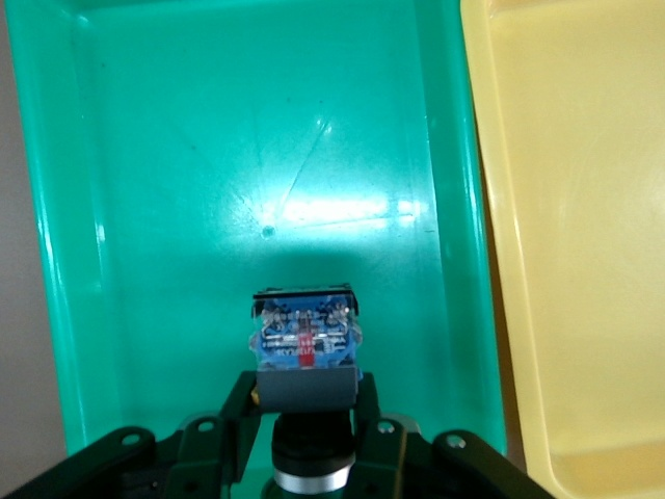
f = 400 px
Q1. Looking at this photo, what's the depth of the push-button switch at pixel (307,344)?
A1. The photo places the push-button switch at pixel (307,344) at a depth of 13.3 cm.

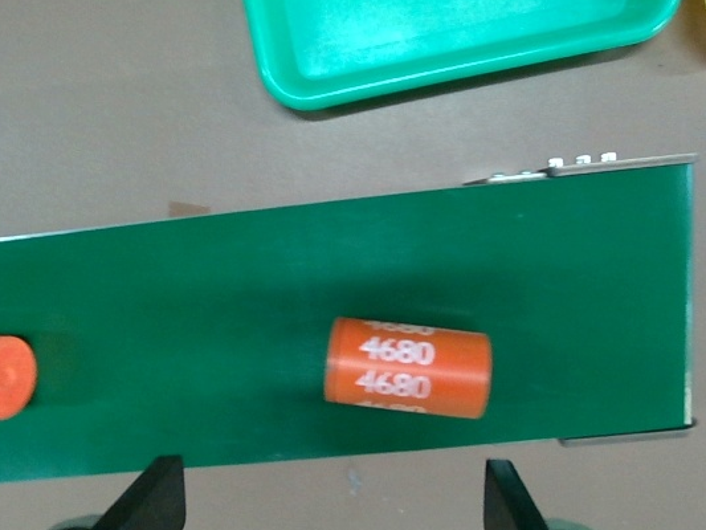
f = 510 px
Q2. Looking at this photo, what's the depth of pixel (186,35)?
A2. The photo places pixel (186,35) at a depth of 34.2 cm.

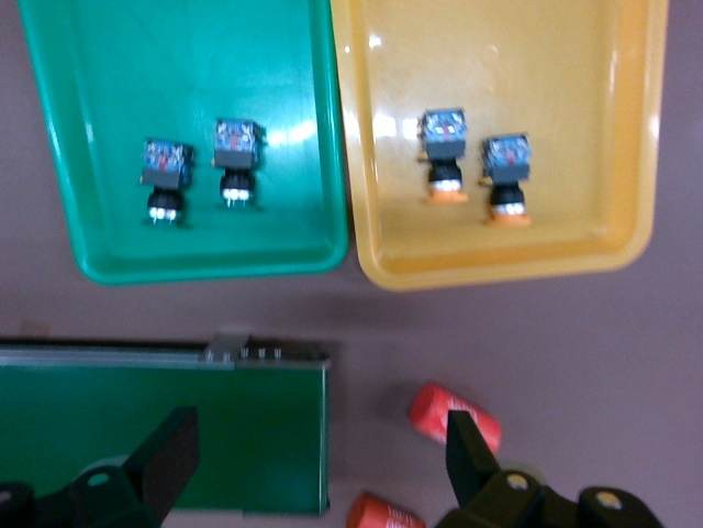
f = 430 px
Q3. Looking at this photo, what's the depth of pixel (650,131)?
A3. The photo places pixel (650,131) at a depth of 35.7 cm.

